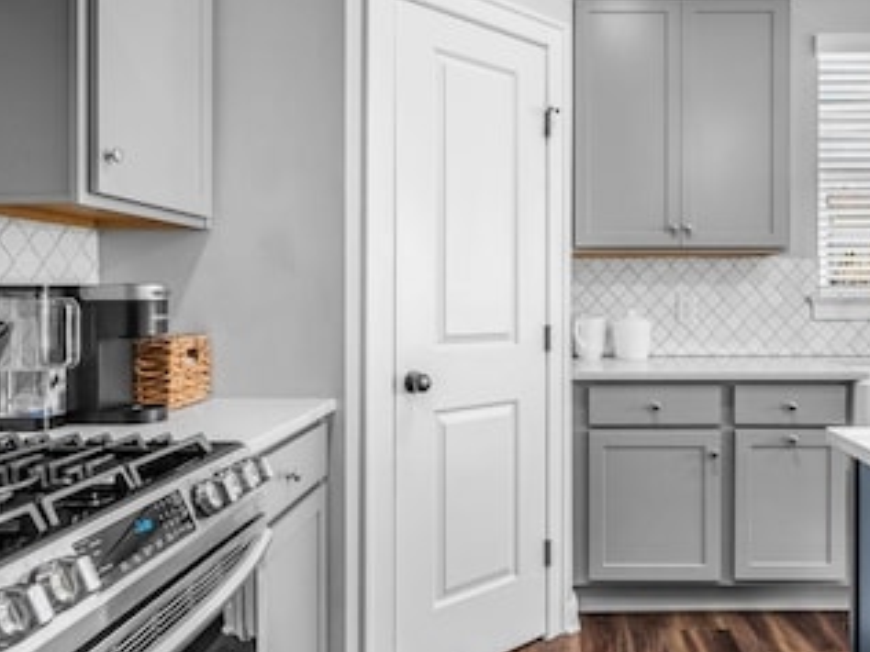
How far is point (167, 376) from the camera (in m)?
2.375
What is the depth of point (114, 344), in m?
2.344
